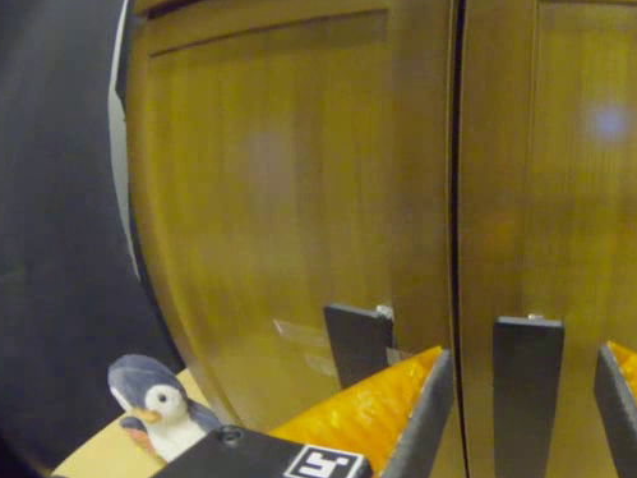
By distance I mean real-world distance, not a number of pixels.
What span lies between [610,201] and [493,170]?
0.053 m

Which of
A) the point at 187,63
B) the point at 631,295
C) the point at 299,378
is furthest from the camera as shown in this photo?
the point at 299,378

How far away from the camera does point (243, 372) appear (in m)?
0.329

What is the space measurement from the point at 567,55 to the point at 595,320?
13.9cm

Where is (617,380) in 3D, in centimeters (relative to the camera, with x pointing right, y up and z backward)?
(8.7, -5.6, -9.8)

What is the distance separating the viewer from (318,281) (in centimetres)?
23.4

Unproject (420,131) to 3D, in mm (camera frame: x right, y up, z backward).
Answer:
(43, 53, -169)

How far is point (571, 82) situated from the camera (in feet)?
0.414

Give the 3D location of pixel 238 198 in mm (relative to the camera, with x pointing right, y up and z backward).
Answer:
(-50, 25, -245)

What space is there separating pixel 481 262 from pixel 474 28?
11.9cm

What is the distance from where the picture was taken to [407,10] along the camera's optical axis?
154 millimetres

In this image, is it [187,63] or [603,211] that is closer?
[603,211]

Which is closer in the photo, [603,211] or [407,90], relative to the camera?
[603,211]

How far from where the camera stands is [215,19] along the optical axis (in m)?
0.219

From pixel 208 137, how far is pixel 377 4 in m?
0.134

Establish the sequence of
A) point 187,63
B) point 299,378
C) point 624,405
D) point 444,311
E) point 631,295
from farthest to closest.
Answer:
point 299,378, point 187,63, point 444,311, point 631,295, point 624,405

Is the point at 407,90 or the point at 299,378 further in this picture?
the point at 299,378

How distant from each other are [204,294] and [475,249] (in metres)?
0.213

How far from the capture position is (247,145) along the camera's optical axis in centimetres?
22.8

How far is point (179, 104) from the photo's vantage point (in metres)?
0.255

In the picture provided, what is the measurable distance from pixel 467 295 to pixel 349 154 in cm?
9.6

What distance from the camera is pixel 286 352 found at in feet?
0.918

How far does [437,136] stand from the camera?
16.6 cm
